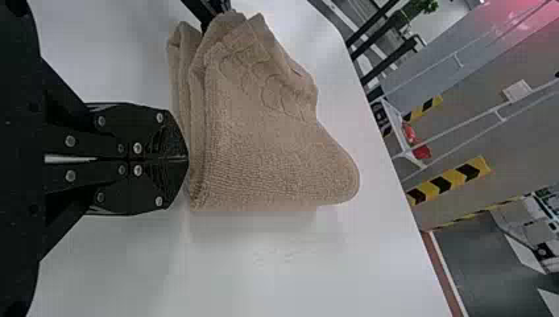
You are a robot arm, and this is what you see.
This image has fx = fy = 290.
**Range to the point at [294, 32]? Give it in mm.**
586mm

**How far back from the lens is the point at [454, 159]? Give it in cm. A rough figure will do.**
196cm

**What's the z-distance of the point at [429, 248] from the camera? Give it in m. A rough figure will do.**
2.63m

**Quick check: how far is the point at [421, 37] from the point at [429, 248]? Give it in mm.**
8467mm

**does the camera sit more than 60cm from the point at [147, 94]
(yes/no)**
No

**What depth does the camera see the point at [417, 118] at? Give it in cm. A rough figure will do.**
230cm

